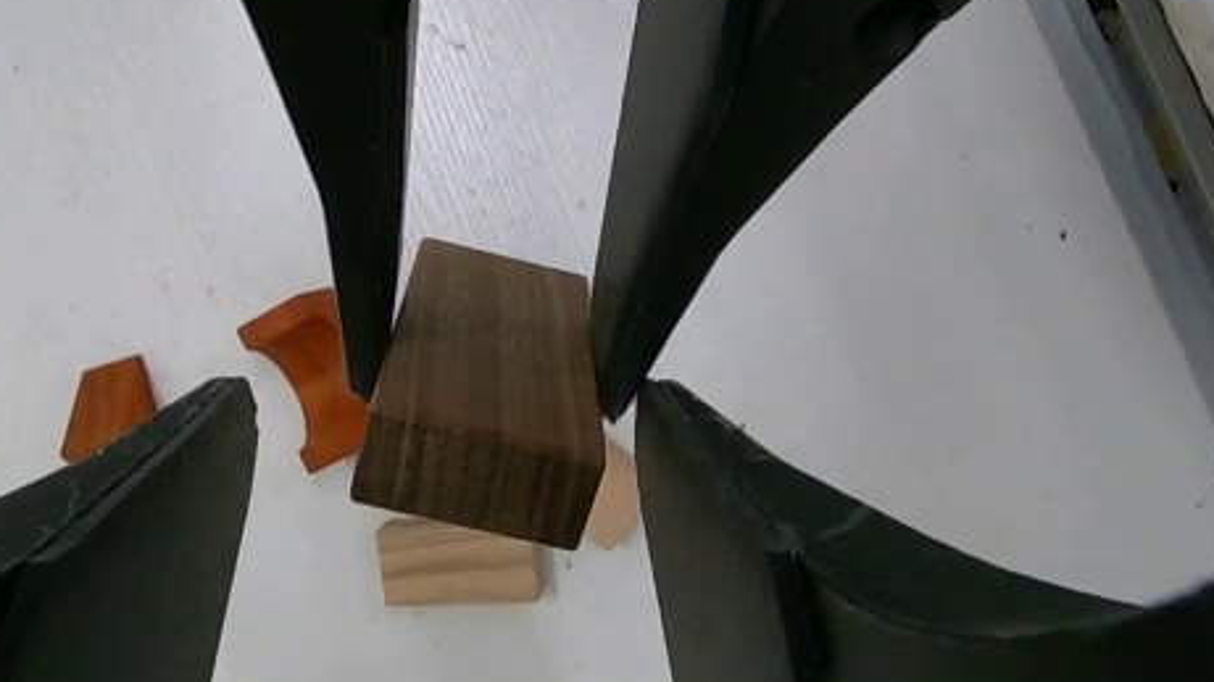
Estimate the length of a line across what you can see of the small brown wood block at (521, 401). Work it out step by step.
Real span ≈ 3.0 cm
Edge pixels: (383, 367), (602, 422)
Apparent span = √((602 − 383)² + (422 − 367)²) = 226 px
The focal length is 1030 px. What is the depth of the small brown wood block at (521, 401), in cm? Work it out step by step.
Distance from the camera = focal length × real span ÷ apparent span = 1030 × 3.0 ÷ 226 = 13.7 cm
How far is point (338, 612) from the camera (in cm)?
40.5
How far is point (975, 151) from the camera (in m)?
0.336
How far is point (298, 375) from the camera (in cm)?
38.5
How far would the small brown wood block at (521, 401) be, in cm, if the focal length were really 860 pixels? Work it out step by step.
Distance from the camera = focal length × real span ÷ apparent span = 860 × 3.0 ÷ 226 = 11.4 cm
